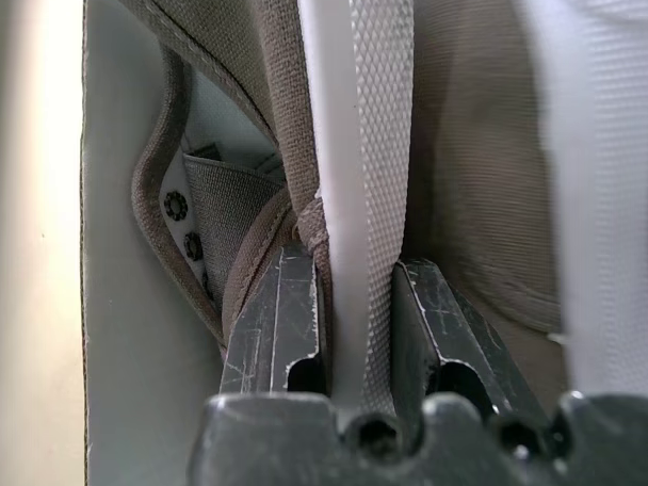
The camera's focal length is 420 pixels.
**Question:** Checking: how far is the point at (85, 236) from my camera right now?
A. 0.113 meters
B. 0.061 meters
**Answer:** A

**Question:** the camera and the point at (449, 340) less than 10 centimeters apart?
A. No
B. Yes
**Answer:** B

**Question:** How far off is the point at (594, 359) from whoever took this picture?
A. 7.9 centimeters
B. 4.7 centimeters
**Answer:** A

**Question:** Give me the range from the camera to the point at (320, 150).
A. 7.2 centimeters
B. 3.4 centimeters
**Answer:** A

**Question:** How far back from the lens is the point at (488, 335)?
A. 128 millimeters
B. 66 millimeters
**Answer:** B

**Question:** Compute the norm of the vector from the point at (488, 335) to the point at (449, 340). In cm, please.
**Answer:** 0.7 centimeters

